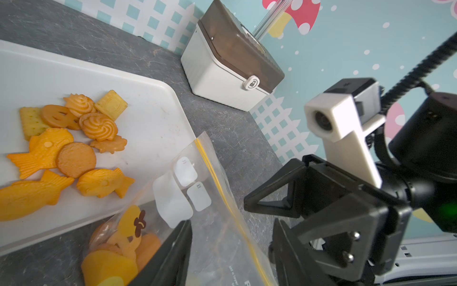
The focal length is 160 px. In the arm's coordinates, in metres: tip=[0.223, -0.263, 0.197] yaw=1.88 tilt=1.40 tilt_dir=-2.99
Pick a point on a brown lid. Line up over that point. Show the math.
Brown lid: at (240, 53)
Where the gripper would land: (126, 283)
Error right in the image ≈ 0.033 m
Error up in the image ≈ 0.447 m
Image right, in the arm's axes = (cos(yaw), sin(yaw)) = (cos(1.88), sin(1.88)) = (-0.304, 0.953)
Image up, in the arm's axes = (-sin(yaw), cos(yaw)) = (-0.953, -0.304)
Move = error right × image right + error up × image up = 0.033 × (-0.304, 0.953) + 0.447 × (-0.953, -0.304) = (-0.436, -0.104) m
Goal = tip + move = (0.223, -0.263) + (-0.436, -0.104) = (-0.213, -0.367) m
Length of the move = √((-0.436)² + (-0.104)²) = 0.448 m
Lined up before moving (within 0.02 m)? 0.448 ≥ 0.02, so no
